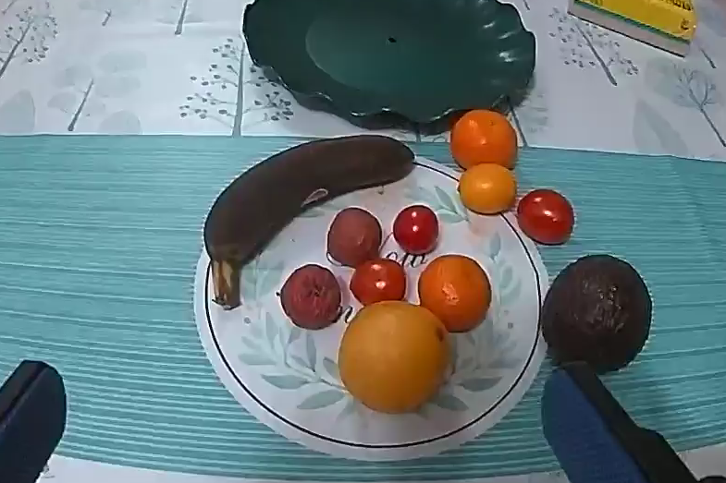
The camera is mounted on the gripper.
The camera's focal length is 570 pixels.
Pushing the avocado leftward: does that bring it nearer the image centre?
yes
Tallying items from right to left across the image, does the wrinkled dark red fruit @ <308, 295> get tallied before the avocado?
no
